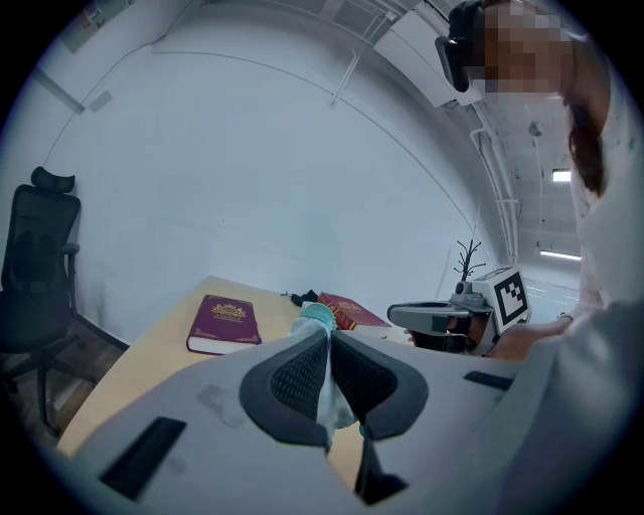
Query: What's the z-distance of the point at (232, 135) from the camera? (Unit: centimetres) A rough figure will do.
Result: Close to 60 centimetres.
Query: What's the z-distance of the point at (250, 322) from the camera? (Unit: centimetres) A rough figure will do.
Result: Close to 37 centimetres.
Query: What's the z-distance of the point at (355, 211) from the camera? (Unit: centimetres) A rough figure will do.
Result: Close to 93 centimetres.
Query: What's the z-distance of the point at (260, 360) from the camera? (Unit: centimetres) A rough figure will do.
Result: Close to 6 centimetres.
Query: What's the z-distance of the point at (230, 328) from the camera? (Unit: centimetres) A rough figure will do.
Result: Close to 31 centimetres.
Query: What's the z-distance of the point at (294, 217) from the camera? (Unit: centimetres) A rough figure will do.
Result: Close to 80 centimetres.
